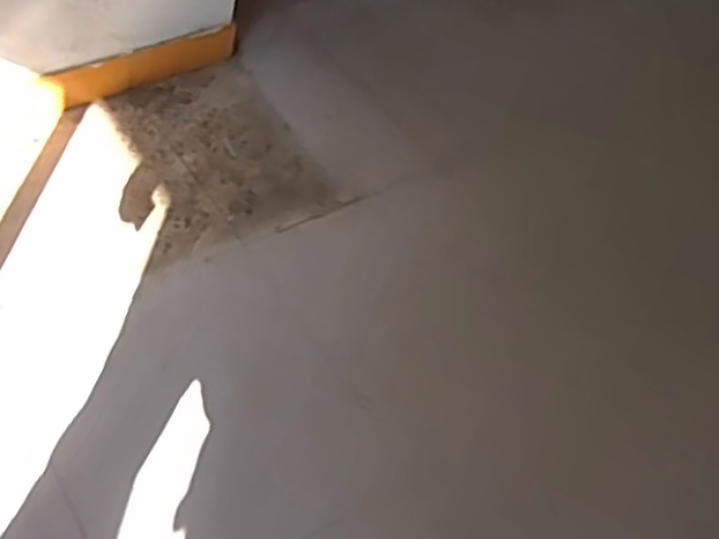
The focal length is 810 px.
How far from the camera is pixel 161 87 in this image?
231.8 cm

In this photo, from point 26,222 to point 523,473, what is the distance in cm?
122.6

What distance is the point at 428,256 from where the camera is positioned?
1823 mm

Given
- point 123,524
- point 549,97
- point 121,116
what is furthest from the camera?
point 549,97

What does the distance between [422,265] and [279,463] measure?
515 millimetres

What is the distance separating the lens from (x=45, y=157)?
204.1cm

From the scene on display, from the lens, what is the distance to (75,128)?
2.135 meters

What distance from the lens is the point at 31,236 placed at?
6.184 feet

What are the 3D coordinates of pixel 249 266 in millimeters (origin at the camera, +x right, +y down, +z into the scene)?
(-264, -8, 1918)

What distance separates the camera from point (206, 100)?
2331 millimetres

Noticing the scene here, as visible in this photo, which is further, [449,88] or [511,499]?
[449,88]

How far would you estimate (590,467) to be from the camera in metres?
1.703

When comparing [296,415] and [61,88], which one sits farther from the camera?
[61,88]

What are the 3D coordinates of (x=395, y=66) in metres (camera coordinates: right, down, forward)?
(0.115, -0.686, 2.758)

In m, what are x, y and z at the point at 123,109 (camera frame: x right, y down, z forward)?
(-0.681, -0.462, 2.239)

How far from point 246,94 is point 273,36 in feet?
1.174

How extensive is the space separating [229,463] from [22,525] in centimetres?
40.9

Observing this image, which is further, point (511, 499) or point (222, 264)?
point (222, 264)

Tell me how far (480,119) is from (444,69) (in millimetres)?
253

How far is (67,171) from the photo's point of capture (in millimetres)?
2038

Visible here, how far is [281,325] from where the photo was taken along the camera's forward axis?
5.939 feet

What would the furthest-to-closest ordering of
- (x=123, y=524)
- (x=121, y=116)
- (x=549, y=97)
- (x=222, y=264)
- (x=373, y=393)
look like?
(x=549, y=97)
(x=121, y=116)
(x=222, y=264)
(x=373, y=393)
(x=123, y=524)

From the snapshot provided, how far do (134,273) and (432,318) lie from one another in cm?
68.5
